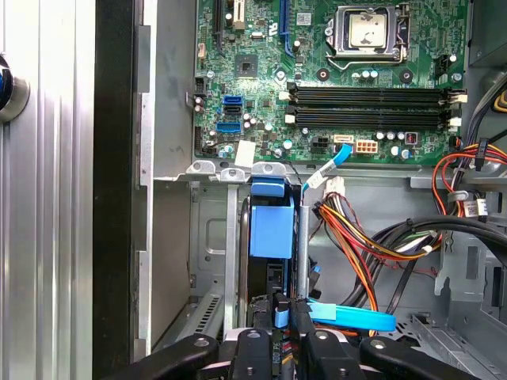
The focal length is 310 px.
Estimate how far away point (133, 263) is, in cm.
15.2
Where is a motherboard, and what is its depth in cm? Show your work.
Position in the image: (302, 78)
Opposite edges: (195, 82), (462, 82)
Size in pixels = 462 - 195 = 267 px
Real size ≈ 25.0 cm
Distance from the camera = focal length · real size / size in pixels = 310 · 25.0 / 267 = 29.0 cm
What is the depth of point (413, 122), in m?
0.285
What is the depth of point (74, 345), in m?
0.343
